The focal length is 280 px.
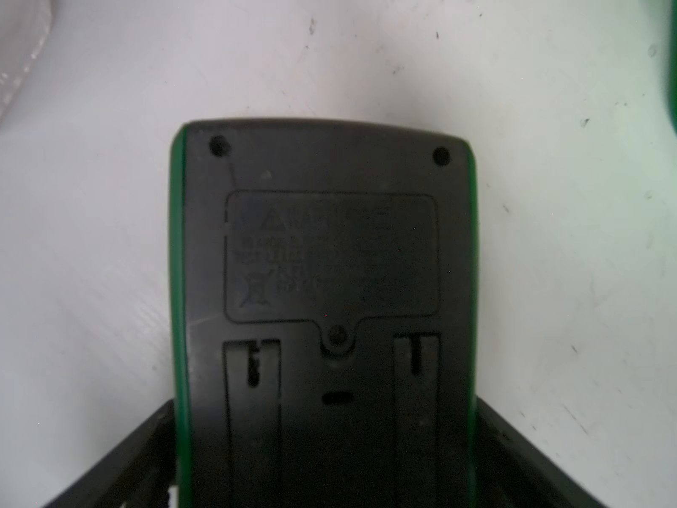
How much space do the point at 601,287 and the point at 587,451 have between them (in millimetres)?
65

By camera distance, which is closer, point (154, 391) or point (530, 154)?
point (154, 391)

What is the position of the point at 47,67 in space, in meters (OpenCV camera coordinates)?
(-0.092, -0.055, 0.084)

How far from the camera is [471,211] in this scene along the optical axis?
0.083 metres

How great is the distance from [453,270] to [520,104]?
81mm

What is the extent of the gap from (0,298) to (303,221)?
0.097 meters

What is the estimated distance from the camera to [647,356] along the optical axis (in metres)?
0.132

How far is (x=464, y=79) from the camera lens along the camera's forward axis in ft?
0.367

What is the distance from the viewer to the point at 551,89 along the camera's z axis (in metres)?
0.119

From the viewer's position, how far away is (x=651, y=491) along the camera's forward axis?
0.134 meters

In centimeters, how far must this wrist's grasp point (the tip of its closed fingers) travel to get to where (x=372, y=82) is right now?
10.9

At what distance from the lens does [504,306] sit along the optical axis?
0.119 metres

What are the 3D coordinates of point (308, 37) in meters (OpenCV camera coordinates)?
(-0.011, -0.072, 0.099)

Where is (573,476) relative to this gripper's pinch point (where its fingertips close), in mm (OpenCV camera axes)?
(103, 39, 30)

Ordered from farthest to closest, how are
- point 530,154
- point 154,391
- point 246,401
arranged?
1. point 530,154
2. point 154,391
3. point 246,401

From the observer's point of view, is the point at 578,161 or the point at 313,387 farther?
the point at 578,161

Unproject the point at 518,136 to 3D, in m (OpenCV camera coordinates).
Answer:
(0.072, -0.044, 0.117)

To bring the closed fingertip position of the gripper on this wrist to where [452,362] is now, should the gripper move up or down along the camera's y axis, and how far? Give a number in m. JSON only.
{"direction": "up", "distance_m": 0.021}

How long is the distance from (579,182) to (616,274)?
41 millimetres

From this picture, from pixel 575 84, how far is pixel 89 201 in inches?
7.38

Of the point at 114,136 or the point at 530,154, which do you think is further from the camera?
the point at 530,154

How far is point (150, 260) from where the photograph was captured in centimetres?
9.1

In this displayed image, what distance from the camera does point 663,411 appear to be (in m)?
0.135

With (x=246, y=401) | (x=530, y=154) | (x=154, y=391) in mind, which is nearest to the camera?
(x=246, y=401)

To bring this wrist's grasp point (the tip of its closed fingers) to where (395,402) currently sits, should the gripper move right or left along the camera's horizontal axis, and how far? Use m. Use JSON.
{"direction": "right", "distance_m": 0.020}

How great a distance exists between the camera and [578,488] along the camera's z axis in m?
0.064

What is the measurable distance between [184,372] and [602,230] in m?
0.163
